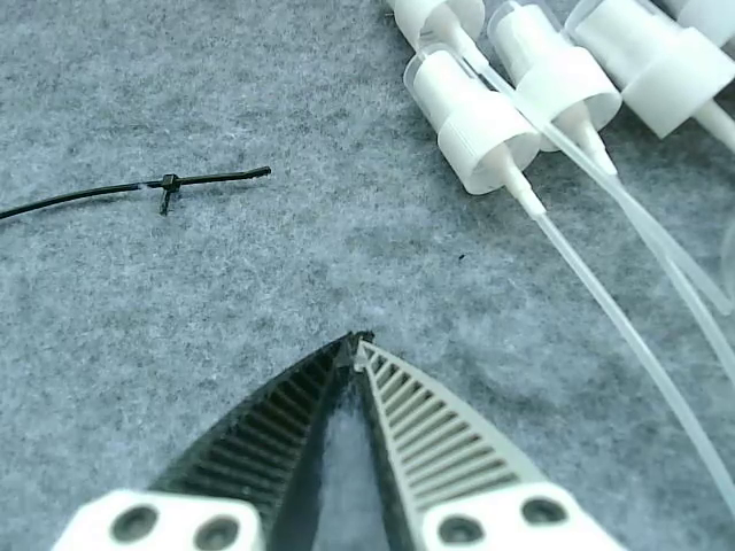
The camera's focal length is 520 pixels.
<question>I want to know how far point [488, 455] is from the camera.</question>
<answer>About 3.5 in</answer>
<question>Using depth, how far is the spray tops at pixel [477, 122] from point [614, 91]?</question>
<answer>About 1.4 in</answer>
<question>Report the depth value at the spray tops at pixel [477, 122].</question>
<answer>About 5.4 in</answer>
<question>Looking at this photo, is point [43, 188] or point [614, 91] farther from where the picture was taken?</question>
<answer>Point [43, 188]</answer>
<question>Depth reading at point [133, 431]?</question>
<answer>About 6.0 in</answer>
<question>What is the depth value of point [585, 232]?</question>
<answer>About 5.6 in</answer>
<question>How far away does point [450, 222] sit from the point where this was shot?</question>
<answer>About 5.9 in</answer>
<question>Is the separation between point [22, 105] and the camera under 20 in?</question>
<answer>Yep</answer>
